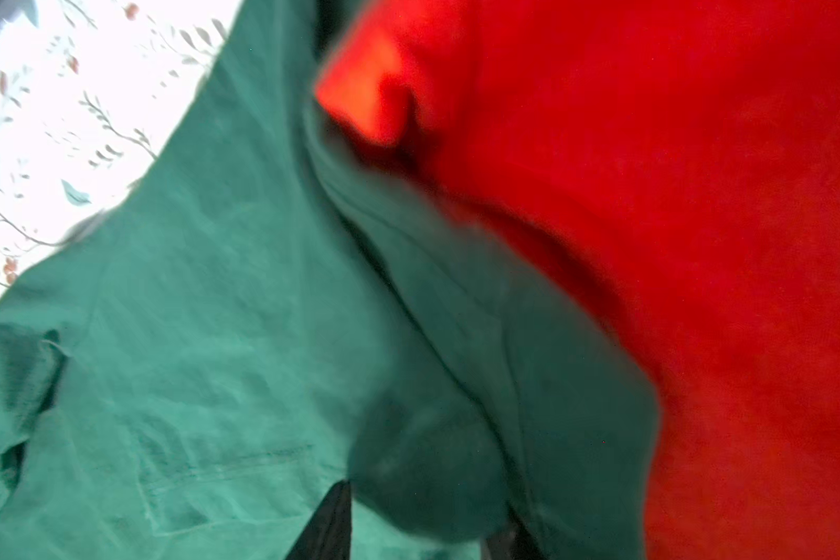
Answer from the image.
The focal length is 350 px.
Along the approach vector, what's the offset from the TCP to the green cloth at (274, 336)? About 4.7cm along the axis.
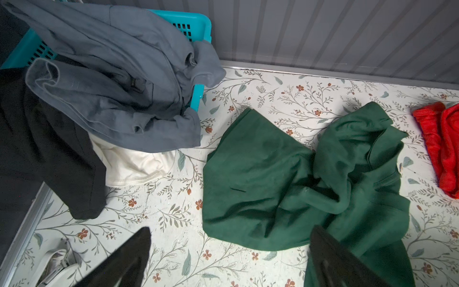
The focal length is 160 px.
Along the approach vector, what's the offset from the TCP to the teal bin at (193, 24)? About 36.1cm along the axis.
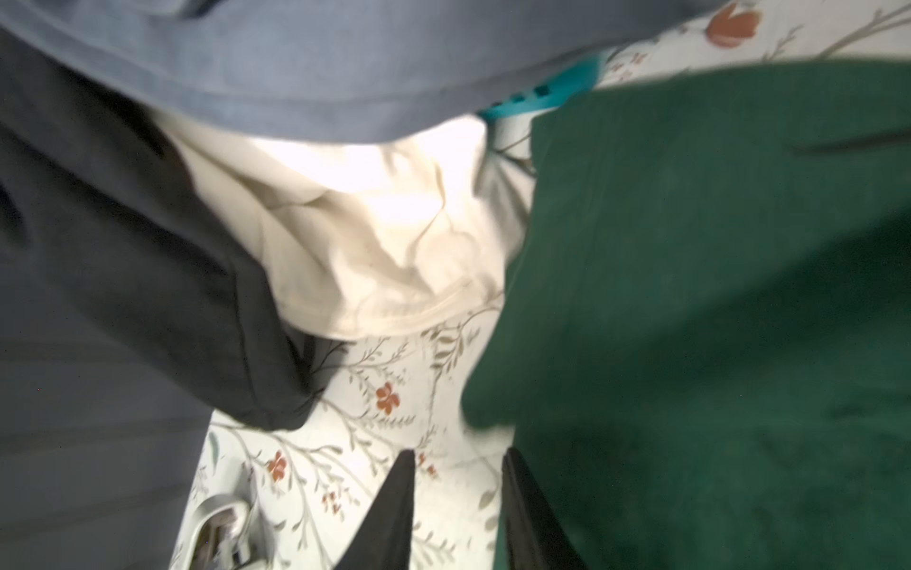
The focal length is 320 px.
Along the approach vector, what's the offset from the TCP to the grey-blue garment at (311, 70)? About 1.5cm along the axis.
